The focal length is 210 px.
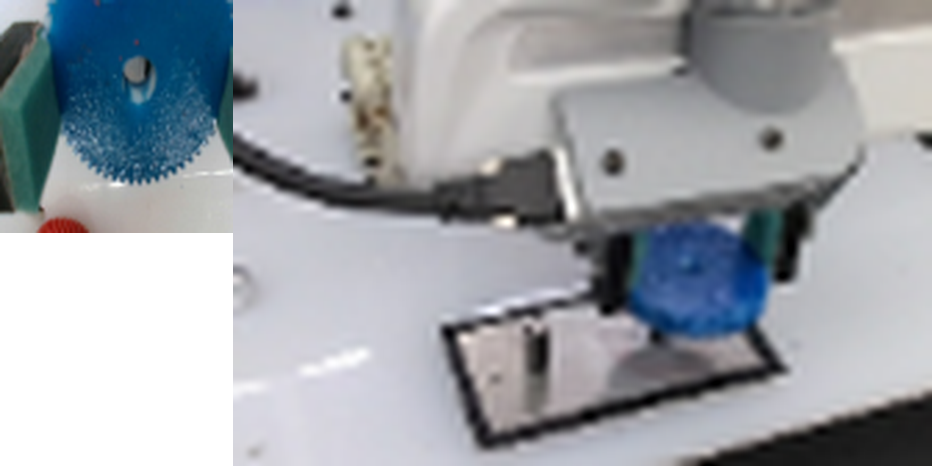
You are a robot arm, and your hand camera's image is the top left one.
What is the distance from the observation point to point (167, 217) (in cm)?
36.7

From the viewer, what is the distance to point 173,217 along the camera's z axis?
368 millimetres

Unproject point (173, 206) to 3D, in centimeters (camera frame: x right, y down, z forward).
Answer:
(10.2, 16.4, 35.9)

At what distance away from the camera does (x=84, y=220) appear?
355 millimetres

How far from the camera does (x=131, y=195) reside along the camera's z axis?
13.54 inches

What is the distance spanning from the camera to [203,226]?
0.379 meters

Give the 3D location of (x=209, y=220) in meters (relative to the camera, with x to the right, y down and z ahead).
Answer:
(0.184, 0.208, 0.377)

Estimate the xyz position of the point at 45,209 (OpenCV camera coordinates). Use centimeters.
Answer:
(-12.8, 16.5, 34.5)

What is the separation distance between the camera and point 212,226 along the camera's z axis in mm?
381

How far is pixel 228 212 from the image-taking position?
0.379 m

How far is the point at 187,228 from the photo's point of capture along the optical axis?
1.241 ft

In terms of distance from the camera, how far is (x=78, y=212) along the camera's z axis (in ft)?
1.149
